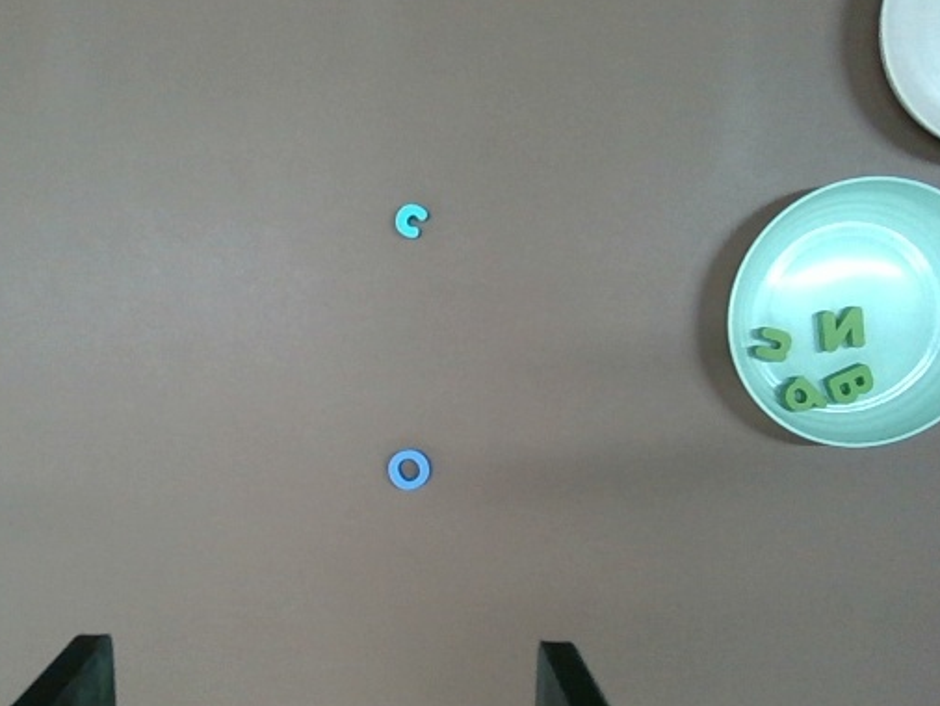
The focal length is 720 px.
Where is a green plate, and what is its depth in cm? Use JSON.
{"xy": [846, 285], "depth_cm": 54.3}
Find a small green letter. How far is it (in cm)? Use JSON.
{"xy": [846, 385], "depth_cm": 54.8}
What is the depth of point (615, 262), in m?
0.556
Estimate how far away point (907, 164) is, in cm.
53.4
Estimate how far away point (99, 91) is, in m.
0.562
